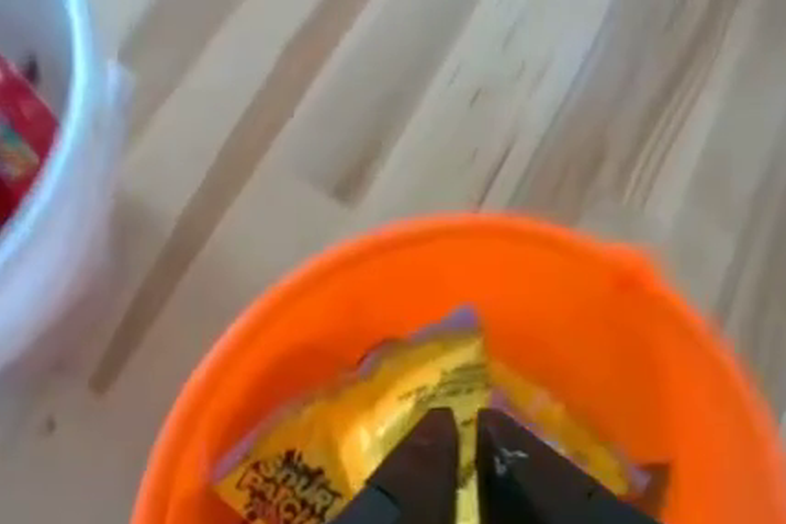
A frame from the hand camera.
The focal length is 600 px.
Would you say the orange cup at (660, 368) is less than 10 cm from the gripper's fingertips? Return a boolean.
true
